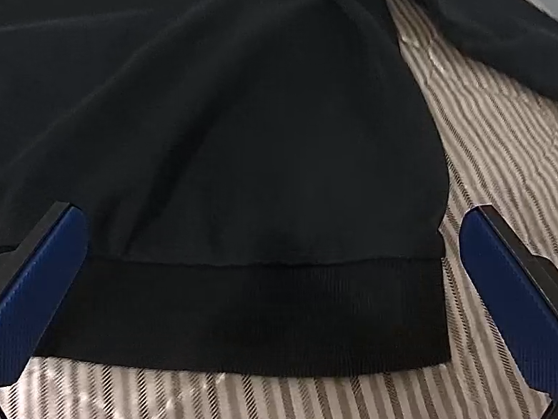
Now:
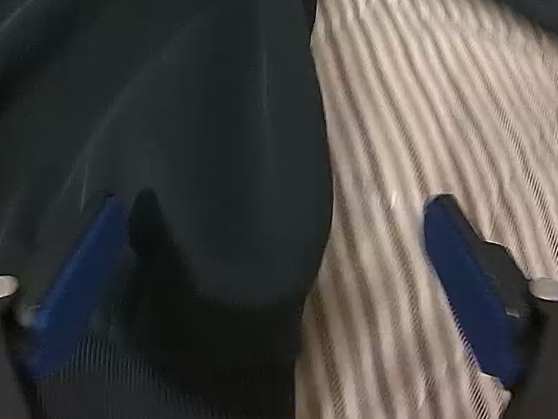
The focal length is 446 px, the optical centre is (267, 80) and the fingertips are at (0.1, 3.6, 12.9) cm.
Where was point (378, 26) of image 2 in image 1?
[440, 90]
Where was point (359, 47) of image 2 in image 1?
[431, 102]
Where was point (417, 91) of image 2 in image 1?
[468, 130]
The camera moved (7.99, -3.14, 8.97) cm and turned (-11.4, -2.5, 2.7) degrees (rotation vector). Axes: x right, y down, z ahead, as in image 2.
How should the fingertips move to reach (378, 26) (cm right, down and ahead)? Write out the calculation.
Match in image 1: (440, 90)
Lens distortion: too large to triangulate
Estimated depth ≈ 18.1 cm
Right of the camera = (x - centre x) × depth / focal length = (378 - 267) × 18.1 / 446 = 4.5 cm
Down from the camera = (y - centre y) × depth / focal length = (26 - 80) × 18.1 / 446 = -2.2 cm
From the fingertips = (right, down, depth) - fingertips = (4.5, -2.2, 18.1) - (0.1, 3.6, 12.9) = (4.4, -5.8, 5.2) cm
Would the fingertips close on that exact spot? no
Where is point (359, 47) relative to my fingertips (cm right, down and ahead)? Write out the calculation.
Match in image 1: (431, 102)
Lens distortion: too large to triangulate
Estimated depth ≈ 17.4 cm
Right of the camera = (x - centre x) × depth / focal length = (359 - 267) × 17.4 / 446 = 3.6 cm
Down from the camera = (y - centre y) × depth / focal length = (47 - 80) × 17.4 / 446 = -1.3 cm
From the fingertips = (right, down, depth) - fingertips = (3.6, -1.3, 17.4) - (0.1, 3.6, 12.9) = (3.5, -4.9, 4.5) cm
Would the fingertips close on that exact spot? no
